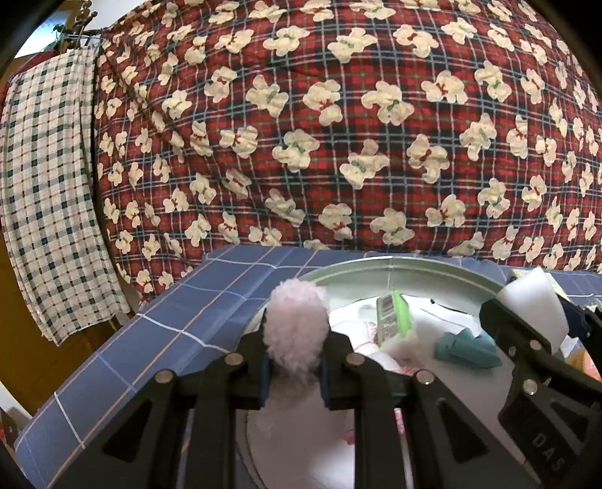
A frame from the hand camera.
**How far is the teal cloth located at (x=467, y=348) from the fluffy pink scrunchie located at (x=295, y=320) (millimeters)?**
approximately 170 millimeters

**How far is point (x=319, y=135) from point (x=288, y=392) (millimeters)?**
approximately 339 millimeters

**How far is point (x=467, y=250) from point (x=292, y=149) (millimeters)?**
approximately 357 millimeters

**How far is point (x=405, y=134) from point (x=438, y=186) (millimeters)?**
approximately 97 millimeters

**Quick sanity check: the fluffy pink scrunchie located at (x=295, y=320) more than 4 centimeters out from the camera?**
yes

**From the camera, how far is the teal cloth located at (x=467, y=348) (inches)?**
approximately 5.8 inches

